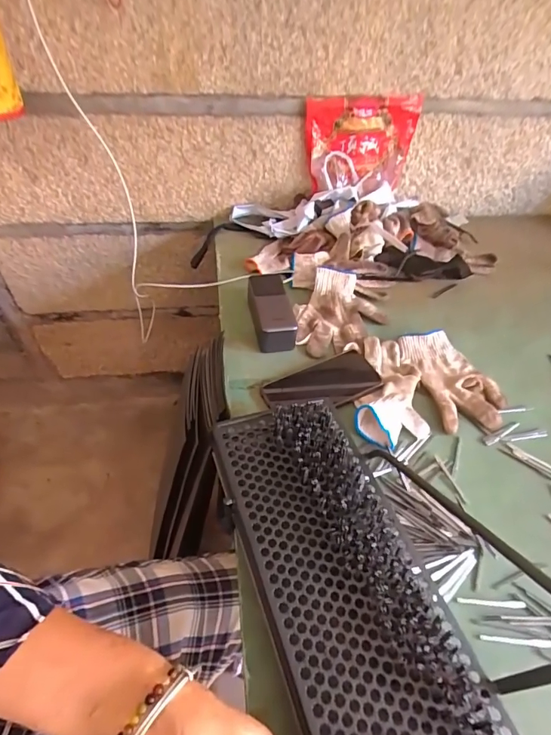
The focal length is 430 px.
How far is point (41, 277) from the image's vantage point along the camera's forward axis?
97.4 centimetres

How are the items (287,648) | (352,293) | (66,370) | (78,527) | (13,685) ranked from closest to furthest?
(13,685), (287,648), (352,293), (78,527), (66,370)

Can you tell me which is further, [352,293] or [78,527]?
[78,527]

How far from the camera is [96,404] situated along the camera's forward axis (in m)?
1.289

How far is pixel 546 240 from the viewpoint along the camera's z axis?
900 mm

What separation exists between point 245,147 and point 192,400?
0.525 m

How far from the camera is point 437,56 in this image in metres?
0.723

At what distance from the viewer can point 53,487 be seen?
3.706 feet

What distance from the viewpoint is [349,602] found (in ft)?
1.176

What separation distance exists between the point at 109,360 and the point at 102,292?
0.247 meters

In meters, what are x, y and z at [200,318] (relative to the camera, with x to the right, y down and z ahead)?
(-0.197, -0.128, 1.122)

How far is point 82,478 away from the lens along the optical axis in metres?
1.151

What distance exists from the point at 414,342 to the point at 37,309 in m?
0.882

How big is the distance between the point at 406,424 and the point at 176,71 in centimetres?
70.6

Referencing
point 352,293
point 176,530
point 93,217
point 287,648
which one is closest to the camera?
point 287,648

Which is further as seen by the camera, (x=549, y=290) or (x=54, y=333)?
(x=54, y=333)

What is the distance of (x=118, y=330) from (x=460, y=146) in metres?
0.895

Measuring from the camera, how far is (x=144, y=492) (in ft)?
3.739

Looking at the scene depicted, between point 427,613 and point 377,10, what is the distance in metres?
0.808

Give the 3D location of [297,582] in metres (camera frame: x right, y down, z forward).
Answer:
(0.018, 0.184, 0.366)

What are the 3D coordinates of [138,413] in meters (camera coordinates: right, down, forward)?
(-0.420, 0.142, 1.309)

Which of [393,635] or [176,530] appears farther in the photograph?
[176,530]

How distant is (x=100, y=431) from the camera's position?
1.261 m
